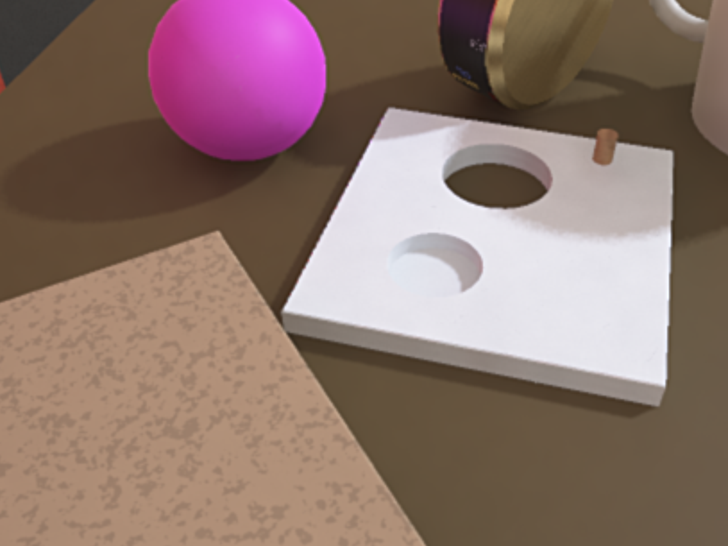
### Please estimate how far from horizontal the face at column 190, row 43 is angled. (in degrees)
47 deg.

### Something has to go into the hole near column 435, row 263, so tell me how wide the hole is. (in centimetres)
3.2 cm.

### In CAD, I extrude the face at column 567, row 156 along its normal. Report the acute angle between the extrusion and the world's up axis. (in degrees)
0 deg.

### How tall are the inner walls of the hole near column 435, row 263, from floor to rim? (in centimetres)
0.7 cm.

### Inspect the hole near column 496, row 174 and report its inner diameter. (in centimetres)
4.2 cm.

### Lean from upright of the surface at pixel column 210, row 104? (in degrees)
10 deg.

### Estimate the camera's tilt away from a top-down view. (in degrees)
48 deg.

